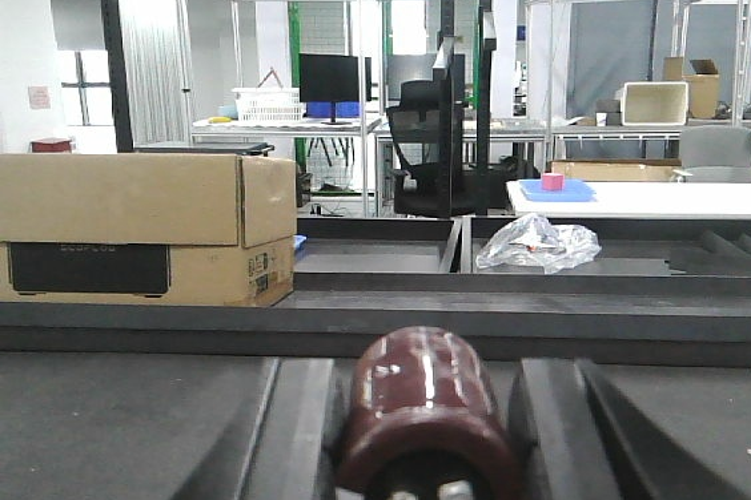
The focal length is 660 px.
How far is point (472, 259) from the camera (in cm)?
157.2
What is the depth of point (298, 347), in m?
0.945
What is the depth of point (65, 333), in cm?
96.6
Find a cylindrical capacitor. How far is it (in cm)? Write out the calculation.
Location: (430, 466)
Edges: (342, 448), (509, 448)
Size in pixels = 509 − 342 = 167 px
Actual size ≈ 2.3 cm
Distance from the camera = focal length × actual size ÷ size in pixels = 660 × 2.3 ÷ 167 = 9.1 cm
